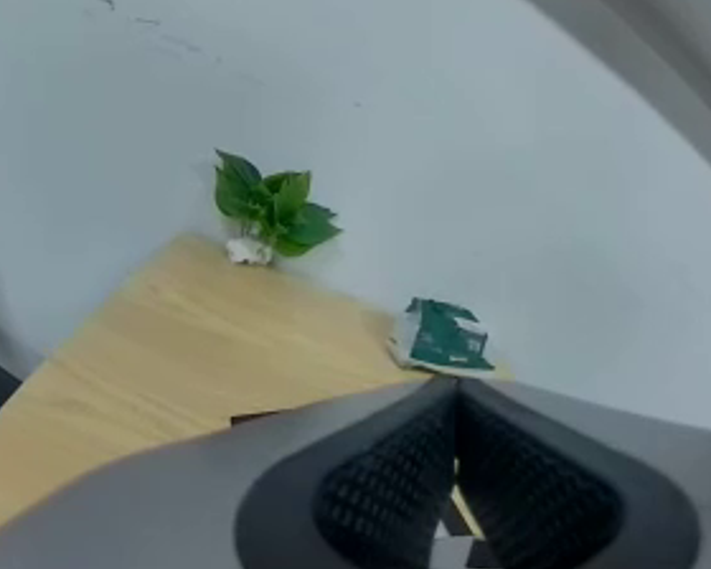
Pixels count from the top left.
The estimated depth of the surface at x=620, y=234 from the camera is 663 millimetres.
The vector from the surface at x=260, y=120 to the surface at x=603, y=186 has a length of 640 millimetres.
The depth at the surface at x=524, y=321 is 738 millimetres.
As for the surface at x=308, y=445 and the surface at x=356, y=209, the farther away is the surface at x=356, y=209.
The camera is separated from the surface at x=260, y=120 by 579 millimetres.
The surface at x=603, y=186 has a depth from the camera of 619 millimetres.
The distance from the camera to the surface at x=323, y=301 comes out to 648 millimetres.
